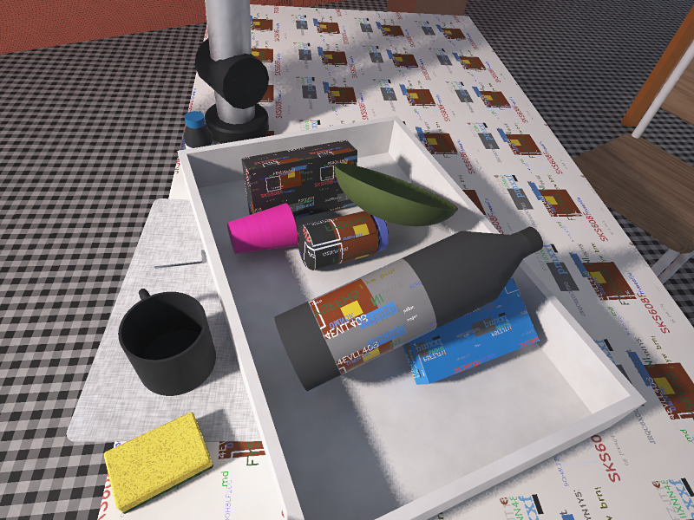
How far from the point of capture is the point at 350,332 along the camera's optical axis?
17.66 inches

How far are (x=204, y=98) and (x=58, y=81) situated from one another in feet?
6.287

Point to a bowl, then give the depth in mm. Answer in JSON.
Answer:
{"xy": [389, 202], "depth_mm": 569}

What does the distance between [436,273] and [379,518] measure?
0.236 metres

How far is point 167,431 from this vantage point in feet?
1.547

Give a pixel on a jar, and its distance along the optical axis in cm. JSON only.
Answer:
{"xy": [341, 239], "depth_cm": 62.8}

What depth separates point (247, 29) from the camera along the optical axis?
2.406 feet

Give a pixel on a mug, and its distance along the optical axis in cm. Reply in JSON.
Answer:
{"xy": [166, 337], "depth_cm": 56.7}

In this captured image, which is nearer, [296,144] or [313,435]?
[313,435]

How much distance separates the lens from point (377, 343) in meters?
0.458

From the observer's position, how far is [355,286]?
0.474 metres

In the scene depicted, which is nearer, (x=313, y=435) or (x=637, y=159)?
(x=313, y=435)

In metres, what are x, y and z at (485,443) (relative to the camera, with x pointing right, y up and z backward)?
(0.161, -0.214, -0.516)

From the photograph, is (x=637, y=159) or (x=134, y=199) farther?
(x=134, y=199)

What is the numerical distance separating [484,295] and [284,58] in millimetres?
886

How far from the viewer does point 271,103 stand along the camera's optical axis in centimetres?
96.4

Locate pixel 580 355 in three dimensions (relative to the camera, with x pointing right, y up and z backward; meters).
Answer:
(0.288, -0.118, -0.547)

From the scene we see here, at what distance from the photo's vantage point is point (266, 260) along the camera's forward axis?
66.9cm

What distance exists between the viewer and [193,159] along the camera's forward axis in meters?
0.716

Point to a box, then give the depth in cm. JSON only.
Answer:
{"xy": [298, 178], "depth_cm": 68.1}

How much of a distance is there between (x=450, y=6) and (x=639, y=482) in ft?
8.457
